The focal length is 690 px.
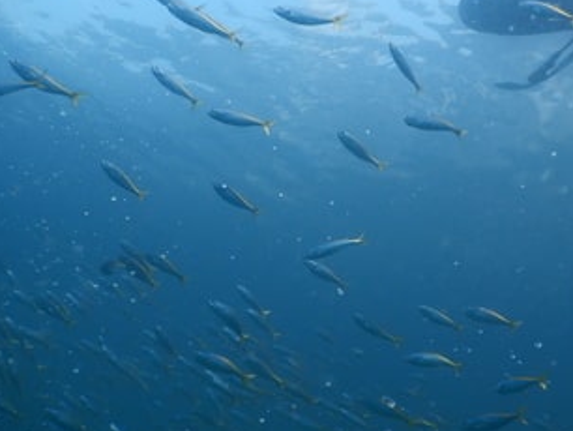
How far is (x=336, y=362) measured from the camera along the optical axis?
29.6 m

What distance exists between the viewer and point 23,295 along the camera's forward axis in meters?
15.9

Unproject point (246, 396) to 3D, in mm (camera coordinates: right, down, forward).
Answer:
(-765, 3679, 14228)

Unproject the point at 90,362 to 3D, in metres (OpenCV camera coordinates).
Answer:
(-8.81, 6.76, 33.11)

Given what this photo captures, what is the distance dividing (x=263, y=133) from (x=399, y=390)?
13739mm

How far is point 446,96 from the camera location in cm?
1750

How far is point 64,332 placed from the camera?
105 ft

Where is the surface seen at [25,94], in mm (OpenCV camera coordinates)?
(-8405, -3960, 23877)

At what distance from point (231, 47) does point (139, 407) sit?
2294 cm

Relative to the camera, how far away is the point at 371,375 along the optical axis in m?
29.0

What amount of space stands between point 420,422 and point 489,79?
9.42 meters

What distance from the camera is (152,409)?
35.3m

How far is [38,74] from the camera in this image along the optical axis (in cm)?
742

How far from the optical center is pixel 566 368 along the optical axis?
25002 mm

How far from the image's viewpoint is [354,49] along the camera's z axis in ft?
58.0

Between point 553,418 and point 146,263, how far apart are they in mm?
21901
